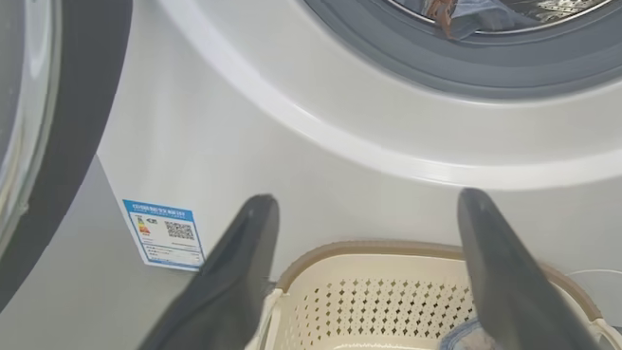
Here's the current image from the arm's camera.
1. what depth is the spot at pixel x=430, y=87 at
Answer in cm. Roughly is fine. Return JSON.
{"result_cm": 31}
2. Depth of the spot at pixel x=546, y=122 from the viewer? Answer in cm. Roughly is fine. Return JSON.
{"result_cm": 31}
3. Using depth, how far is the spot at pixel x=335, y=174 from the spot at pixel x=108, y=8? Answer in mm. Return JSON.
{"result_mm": 195}
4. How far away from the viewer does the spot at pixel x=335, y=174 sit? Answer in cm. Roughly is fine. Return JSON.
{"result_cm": 36}
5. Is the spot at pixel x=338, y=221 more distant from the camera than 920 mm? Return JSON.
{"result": false}
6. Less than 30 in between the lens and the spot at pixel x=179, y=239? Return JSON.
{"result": true}
